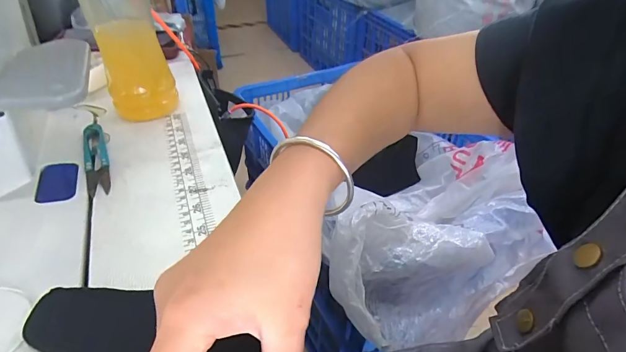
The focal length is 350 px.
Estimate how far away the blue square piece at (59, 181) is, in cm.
30.2
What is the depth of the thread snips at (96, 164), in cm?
33.0
